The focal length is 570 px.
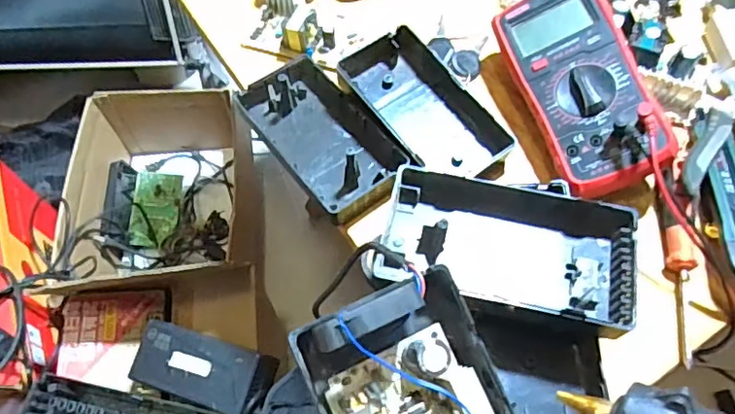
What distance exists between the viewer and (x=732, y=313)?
1.334 ft

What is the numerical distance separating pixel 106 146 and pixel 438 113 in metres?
0.744

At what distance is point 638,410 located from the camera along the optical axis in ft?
0.728

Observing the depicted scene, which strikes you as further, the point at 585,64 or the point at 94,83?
the point at 94,83

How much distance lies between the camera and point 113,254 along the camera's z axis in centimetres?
100.0

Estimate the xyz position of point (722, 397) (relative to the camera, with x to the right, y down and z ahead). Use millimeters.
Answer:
(561, 301, 879)

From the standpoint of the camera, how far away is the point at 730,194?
427 millimetres

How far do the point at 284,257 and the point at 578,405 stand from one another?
879 mm

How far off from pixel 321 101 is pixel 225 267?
31.5cm

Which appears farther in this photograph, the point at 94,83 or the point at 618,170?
the point at 94,83

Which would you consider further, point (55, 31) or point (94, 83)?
point (94, 83)

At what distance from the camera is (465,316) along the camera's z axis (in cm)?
29.4

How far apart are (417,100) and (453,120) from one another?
0.037m

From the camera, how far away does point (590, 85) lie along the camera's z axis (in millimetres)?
443

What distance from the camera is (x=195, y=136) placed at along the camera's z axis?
111.9 centimetres

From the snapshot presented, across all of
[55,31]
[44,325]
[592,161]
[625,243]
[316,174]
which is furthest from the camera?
[55,31]

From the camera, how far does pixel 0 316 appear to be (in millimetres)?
717

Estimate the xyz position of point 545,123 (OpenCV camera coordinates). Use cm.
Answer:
(14.2, -6.6, 45.2)

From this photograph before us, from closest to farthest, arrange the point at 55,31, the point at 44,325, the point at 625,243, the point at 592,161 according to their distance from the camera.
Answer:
the point at 625,243, the point at 592,161, the point at 44,325, the point at 55,31

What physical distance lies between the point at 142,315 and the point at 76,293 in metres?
0.083

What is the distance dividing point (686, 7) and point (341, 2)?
1.133 ft

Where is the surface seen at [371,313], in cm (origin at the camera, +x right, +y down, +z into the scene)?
(0.2, 4.8, 25.5)

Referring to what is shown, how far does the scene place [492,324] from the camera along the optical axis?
1.344 ft
